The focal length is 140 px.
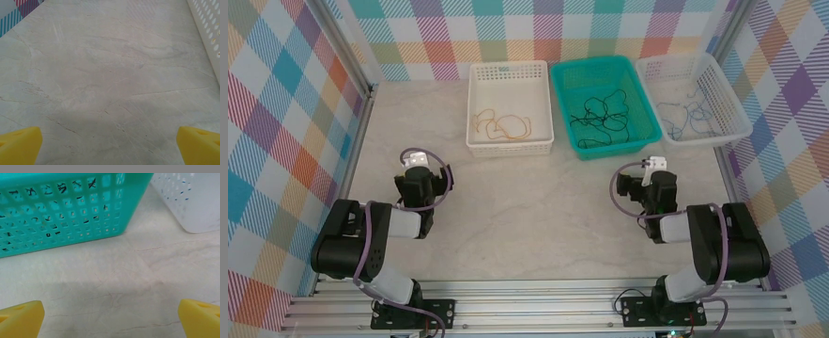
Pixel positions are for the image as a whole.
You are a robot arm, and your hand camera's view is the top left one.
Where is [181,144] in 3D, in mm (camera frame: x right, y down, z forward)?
(49, 42, 90)

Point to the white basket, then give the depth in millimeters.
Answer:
(209,38), 206 millimeters

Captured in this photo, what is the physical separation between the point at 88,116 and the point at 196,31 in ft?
0.827

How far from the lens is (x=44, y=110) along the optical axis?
15.7cm

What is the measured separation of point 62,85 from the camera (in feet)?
0.585

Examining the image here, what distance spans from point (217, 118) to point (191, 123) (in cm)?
3.2

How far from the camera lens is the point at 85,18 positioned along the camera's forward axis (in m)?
0.284

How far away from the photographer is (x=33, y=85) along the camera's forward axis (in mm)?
178

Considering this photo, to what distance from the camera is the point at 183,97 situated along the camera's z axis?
0.167 m

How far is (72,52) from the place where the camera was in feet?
0.713

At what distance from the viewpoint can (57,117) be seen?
5.96 inches

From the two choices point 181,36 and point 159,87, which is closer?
point 159,87

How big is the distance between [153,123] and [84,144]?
7.7 centimetres

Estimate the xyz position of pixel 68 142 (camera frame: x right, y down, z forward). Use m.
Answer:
(-0.040, 0.060, 0.135)

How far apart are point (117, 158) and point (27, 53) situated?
0.203 meters

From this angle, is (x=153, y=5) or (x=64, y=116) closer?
(x=64, y=116)

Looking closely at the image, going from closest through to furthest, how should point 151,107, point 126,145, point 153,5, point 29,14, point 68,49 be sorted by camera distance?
1. point 126,145
2. point 151,107
3. point 68,49
4. point 29,14
5. point 153,5

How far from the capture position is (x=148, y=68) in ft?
0.645
